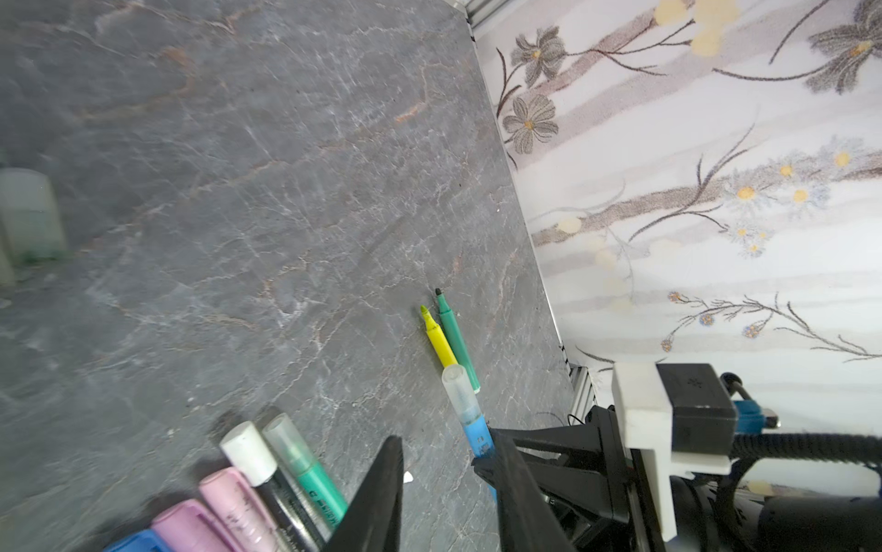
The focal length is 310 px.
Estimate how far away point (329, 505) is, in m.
0.206
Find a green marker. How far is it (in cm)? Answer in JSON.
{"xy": [448, 319], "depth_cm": 33.4}
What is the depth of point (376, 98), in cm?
32.1
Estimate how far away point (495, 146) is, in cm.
52.8
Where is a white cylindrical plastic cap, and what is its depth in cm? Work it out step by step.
Location: (246, 451)
Opposite edges: (233, 429), (265, 481)
Apparent size = sqrt((265 - 233)^2 + (481 - 429)^2) = 61 px
Actual size ≈ 3.5 cm
Distance = focal length * actual size / apparent size = 310 * 3.5 / 61 = 17.8 cm
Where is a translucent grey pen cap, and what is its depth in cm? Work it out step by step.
Location: (280, 432)
Opposite edges: (271, 420), (307, 470)
Apparent size = sqrt((307 - 271)^2 + (470 - 420)^2) = 62 px
Actual size ≈ 3.8 cm
Distance = focal length * actual size / apparent size = 310 * 3.8 / 62 = 19.0 cm
